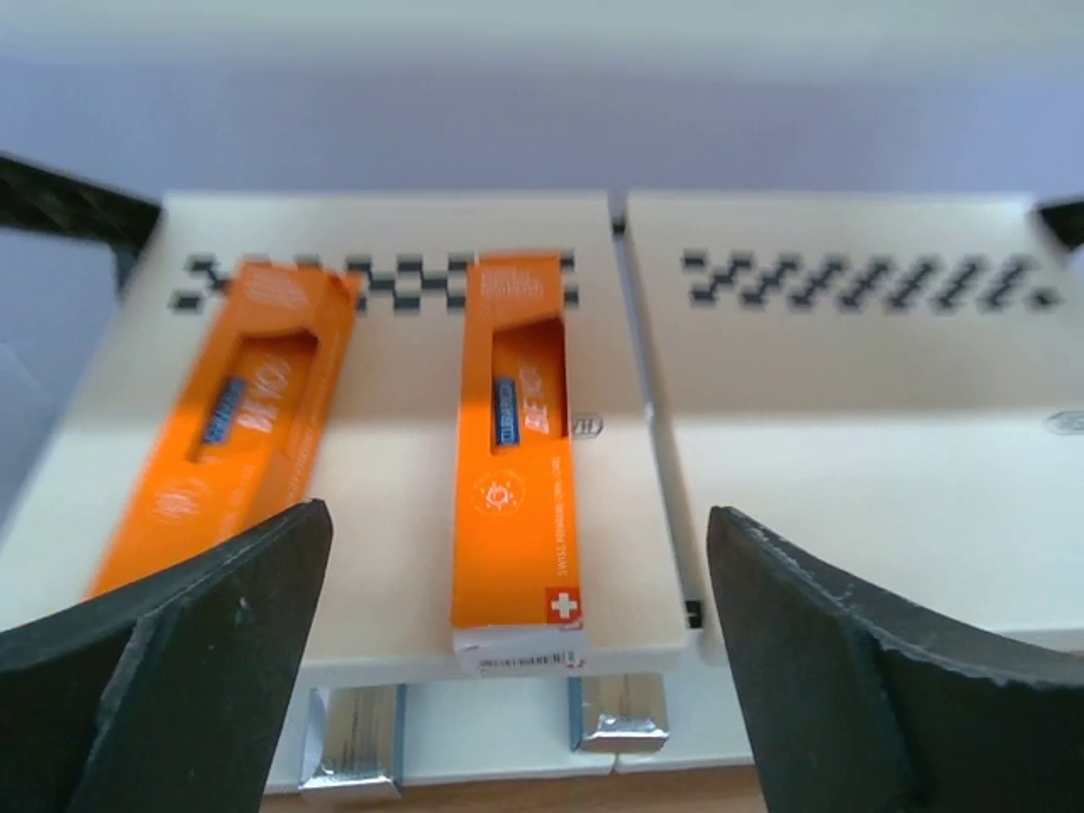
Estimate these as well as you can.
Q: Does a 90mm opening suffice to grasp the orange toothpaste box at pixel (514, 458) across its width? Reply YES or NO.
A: YES
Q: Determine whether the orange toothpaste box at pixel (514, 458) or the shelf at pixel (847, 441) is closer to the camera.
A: the orange toothpaste box
